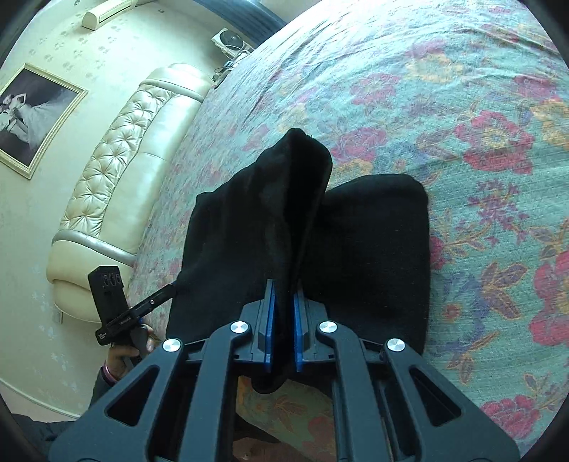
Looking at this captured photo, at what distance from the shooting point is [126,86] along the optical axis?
1251 millimetres

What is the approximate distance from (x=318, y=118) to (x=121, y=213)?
1.246 m

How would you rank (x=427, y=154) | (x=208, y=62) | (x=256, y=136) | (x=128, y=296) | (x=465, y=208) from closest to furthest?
1. (x=465, y=208)
2. (x=427, y=154)
3. (x=256, y=136)
4. (x=128, y=296)
5. (x=208, y=62)

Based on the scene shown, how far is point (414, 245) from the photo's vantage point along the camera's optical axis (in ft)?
0.408

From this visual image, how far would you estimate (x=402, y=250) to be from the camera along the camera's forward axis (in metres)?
0.125

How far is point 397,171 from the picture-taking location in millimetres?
192

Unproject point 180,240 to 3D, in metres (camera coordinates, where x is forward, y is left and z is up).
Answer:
(0.575, 0.299, -0.021)

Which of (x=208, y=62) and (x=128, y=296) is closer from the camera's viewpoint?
(x=128, y=296)

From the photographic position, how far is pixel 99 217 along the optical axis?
945mm

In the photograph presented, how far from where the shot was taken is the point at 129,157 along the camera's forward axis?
1117mm

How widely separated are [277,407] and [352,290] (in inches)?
6.76

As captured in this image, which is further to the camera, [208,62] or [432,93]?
[208,62]

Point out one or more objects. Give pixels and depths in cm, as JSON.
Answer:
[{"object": "cream padded headboard", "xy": [117, 171], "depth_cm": 106.1}]

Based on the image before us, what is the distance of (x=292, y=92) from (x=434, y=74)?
325 millimetres

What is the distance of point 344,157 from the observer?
0.818ft

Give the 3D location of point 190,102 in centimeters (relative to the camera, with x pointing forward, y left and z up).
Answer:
(137.5, 73.7, 101.5)

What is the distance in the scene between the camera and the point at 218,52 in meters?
1.970

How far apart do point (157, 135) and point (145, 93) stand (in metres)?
0.478
